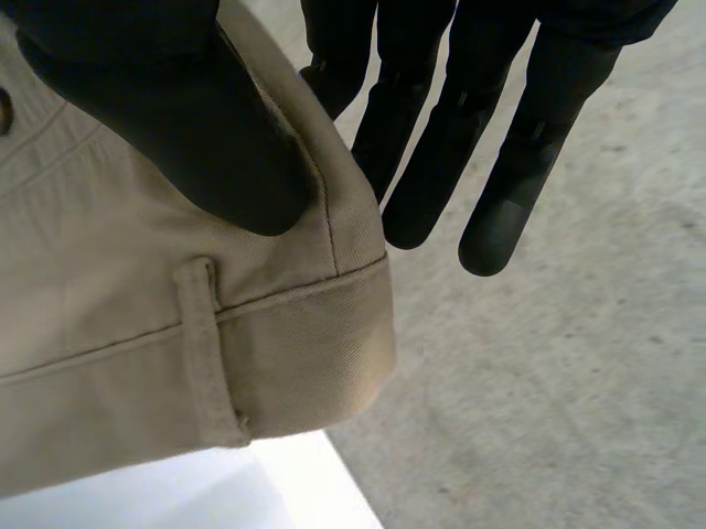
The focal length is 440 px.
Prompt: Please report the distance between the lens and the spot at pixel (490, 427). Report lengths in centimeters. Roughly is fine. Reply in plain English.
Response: Seen from the camera, the spot at pixel (490, 427) lies at a depth of 58 centimeters.

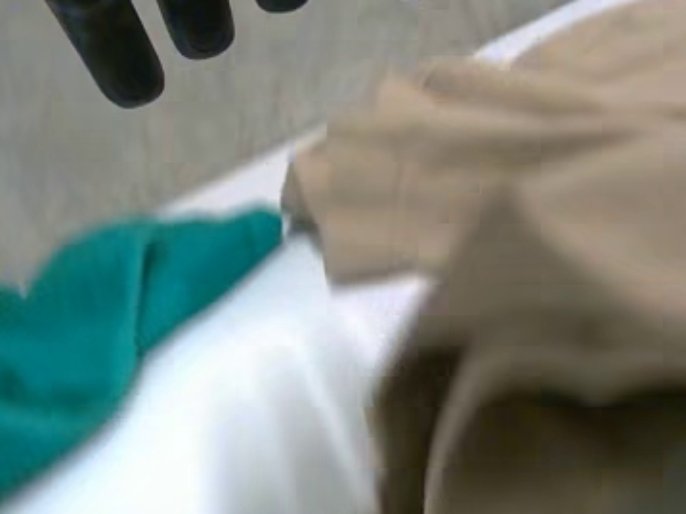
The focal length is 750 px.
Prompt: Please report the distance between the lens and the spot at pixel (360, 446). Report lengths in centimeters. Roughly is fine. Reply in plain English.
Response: Seen from the camera, the spot at pixel (360, 446) lies at a depth of 25 centimeters.

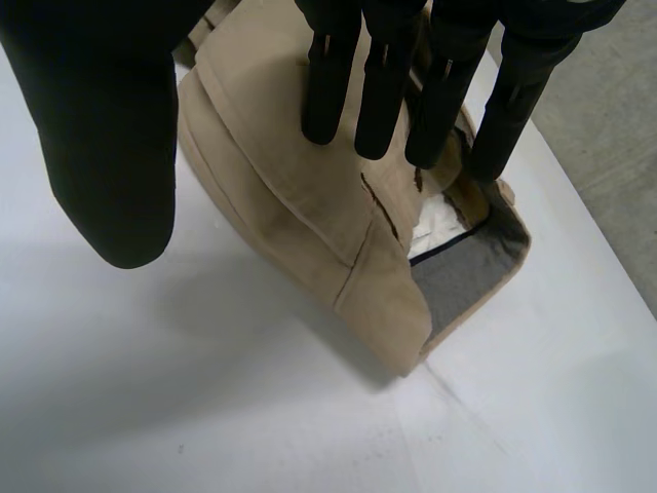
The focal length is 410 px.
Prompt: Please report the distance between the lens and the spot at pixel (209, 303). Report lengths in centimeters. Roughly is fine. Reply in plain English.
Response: Seen from the camera, the spot at pixel (209, 303) lies at a depth of 16 centimeters.

